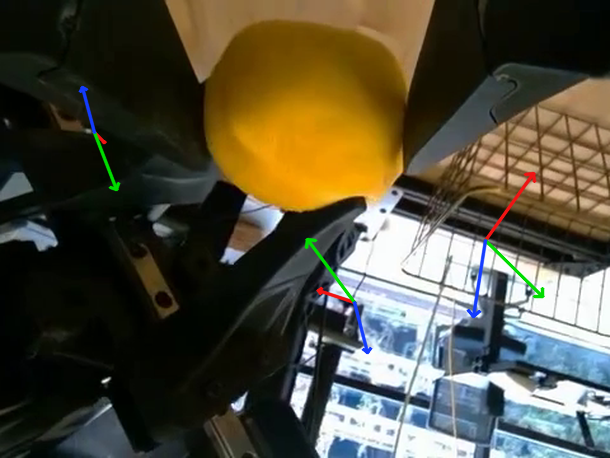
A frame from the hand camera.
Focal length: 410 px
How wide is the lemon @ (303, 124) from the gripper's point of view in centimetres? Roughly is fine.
~5 cm
